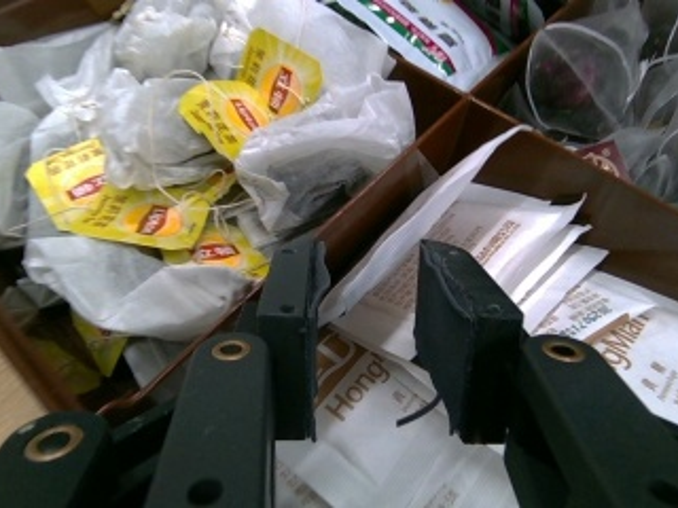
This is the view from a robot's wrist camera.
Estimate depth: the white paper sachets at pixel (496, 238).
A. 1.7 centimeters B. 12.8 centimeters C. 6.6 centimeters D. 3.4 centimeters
B
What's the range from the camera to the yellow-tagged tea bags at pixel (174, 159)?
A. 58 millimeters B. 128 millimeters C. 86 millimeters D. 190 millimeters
B
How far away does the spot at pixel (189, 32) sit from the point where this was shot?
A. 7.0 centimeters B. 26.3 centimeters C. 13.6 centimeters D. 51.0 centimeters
C
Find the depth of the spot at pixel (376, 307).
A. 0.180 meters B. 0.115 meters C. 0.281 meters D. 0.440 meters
B
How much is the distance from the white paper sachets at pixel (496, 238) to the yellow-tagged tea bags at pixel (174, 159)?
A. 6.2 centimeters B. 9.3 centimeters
B
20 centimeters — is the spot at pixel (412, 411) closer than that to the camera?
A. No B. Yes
B
